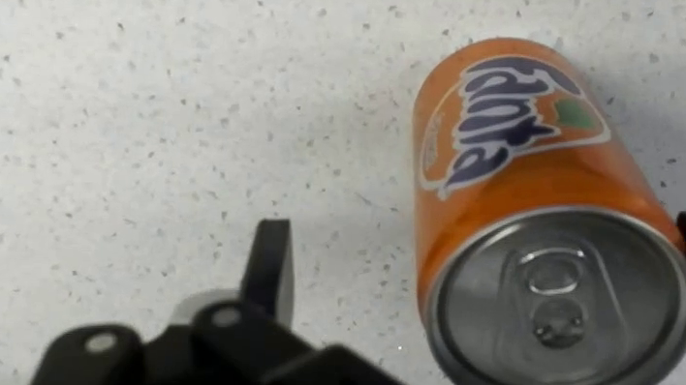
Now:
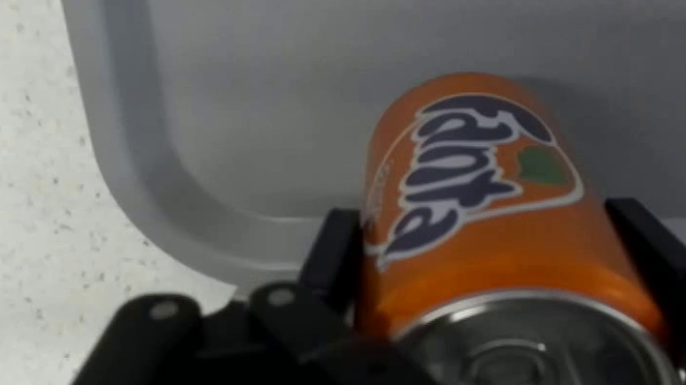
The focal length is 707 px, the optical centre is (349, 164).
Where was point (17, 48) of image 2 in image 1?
out of view
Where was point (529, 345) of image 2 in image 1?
moved
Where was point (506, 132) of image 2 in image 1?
moved
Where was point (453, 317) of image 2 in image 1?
moved
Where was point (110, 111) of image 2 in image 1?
out of view
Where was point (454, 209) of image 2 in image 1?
moved
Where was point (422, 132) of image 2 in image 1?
moved
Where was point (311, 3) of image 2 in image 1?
out of view
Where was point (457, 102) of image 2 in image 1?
moved
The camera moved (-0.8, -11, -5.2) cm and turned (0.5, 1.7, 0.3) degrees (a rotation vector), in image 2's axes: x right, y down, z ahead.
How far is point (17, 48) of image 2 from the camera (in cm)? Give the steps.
In image 1: out of view, so can't triangulate
Depth ≈ 22.8 cm
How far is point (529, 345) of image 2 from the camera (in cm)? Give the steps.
In image 1: it moved, so can't triangulate
Depth ≈ 12.3 cm
